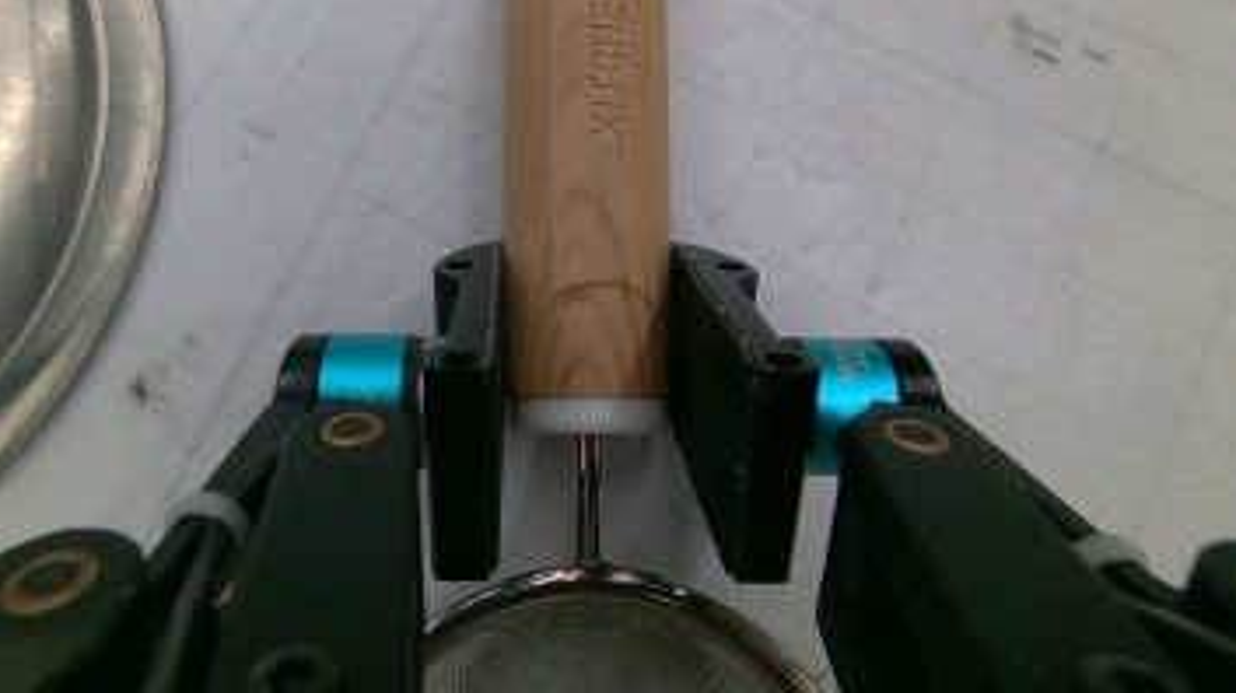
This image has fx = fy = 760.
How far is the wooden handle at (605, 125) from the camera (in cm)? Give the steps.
True span: about 2.0 cm
Edge pixels: (505, 125), (667, 125)
Apparent span = 667 - 505 = 162 px
Distance = focal length * true span / apparent span = 760 * 2.0 / 162 = 9.4 cm
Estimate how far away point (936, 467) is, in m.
0.063
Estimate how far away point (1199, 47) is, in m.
0.120
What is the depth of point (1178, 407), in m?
0.112
